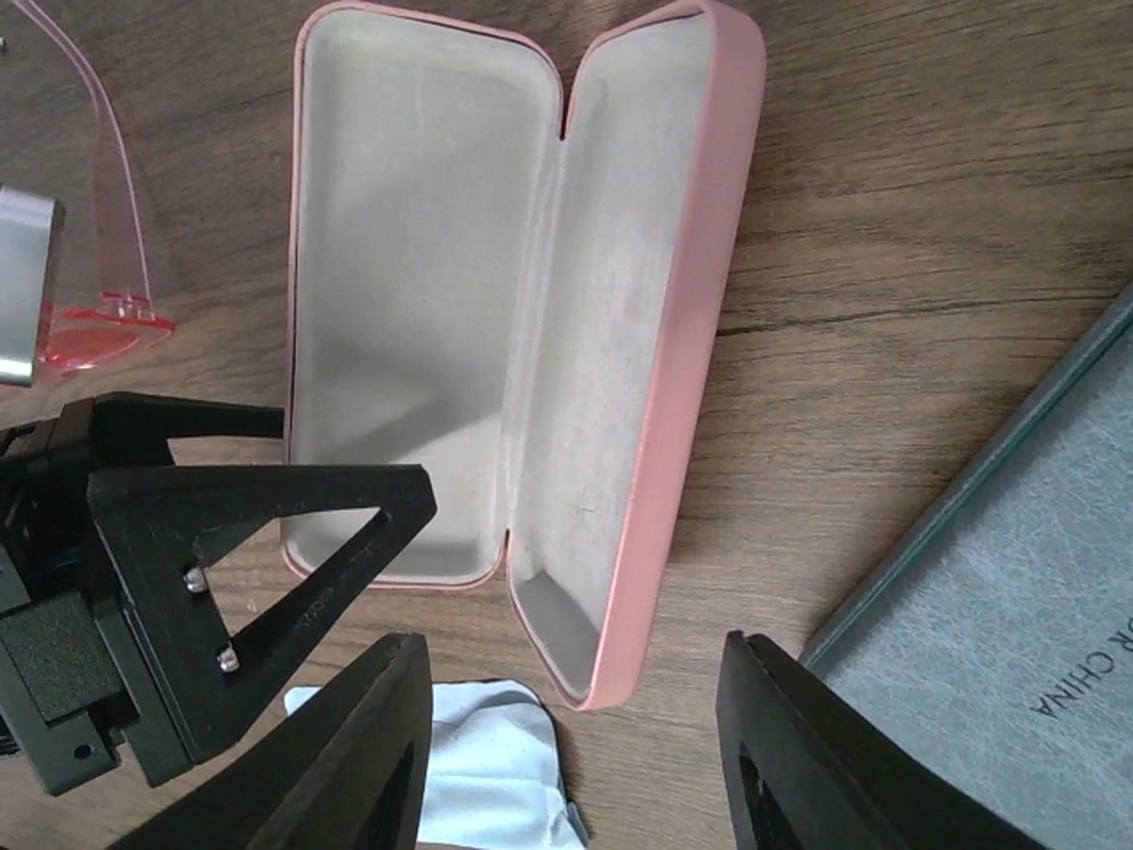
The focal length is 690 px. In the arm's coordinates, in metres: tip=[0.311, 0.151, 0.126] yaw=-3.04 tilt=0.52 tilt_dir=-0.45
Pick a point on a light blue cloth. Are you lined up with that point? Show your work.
Light blue cloth: pixel (493, 780)
Spot straight below the gripper: (751, 483)
Error right in the image ≈ -0.087 m
Error up in the image ≈ -0.123 m
Image right, in the arm's axes = (cos(yaw), sin(yaw)) = (cos(-3.04), sin(-3.04)) = (-0.995, -0.101)
Image up, in the arm's axes = (-sin(yaw), cos(yaw)) = (0.101, -0.995)
Move = error right × image right + error up × image up = -0.087 × (-0.995, -0.101) + (-0.123) × (0.101, -0.995) = (0.074, 0.131) m
New position = tip + move = (0.311, 0.151) + (0.074, 0.131) = (0.385, 0.282) m
Length of the move = √(0.074² + 0.131²) = 0.150 m
Lined up (within 0.02 m)? 0.150 ≥ 0.02, so no
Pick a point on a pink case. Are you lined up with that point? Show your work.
Pink case: pixel (508, 278)
Spot straight below the gripper: (751, 483)
Error right in the image ≈ -0.071 m
Error up in the image ≈ 0.056 m
Image right, in the arm's axes = (cos(yaw), sin(yaw)) = (cos(-3.04), sin(-3.04)) = (-0.995, -0.101)
Image up, in the arm's axes = (-sin(yaw), cos(yaw)) = (0.101, -0.995)
Move = error right × image right + error up × image up = -0.071 × (-0.995, -0.101) + 0.056 × (0.101, -0.995) = (0.076, -0.049) m
New position = tip + move = (0.311, 0.151) + (0.076, -0.049) = (0.387, 0.102) m
Length of the move = √(0.076² + (-0.049)²) = 0.090 m
Lined up (within 0.02 m)? 0.090 ≥ 0.02, so no
